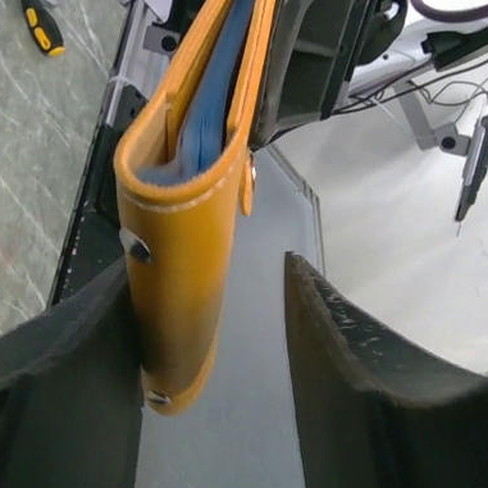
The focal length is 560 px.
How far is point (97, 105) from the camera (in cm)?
61.9
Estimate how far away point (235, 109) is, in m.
0.096
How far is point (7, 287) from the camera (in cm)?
43.1
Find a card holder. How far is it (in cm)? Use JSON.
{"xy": [185, 163], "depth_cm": 9.4}
